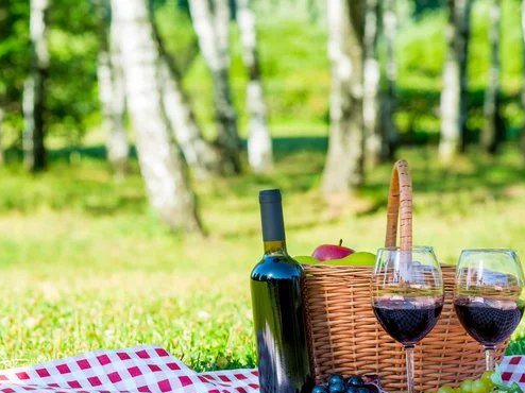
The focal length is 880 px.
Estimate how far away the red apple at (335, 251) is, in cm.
343.8
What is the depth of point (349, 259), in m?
3.266
